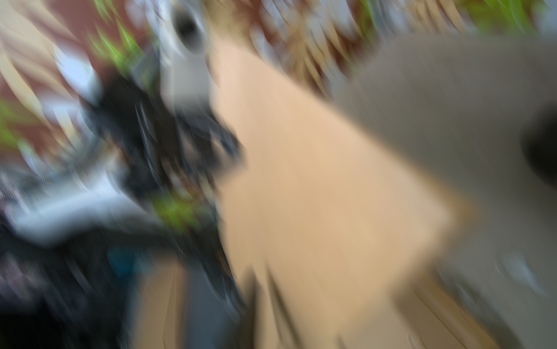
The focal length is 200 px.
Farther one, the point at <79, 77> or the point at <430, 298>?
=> point at <79, 77>
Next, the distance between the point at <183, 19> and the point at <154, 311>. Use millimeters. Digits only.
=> 795
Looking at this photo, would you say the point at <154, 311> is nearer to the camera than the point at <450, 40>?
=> no
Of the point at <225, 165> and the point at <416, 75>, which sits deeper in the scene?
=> point at <416, 75>
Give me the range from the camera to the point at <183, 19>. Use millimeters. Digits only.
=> 171
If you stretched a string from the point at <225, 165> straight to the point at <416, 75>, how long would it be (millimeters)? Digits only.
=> 532
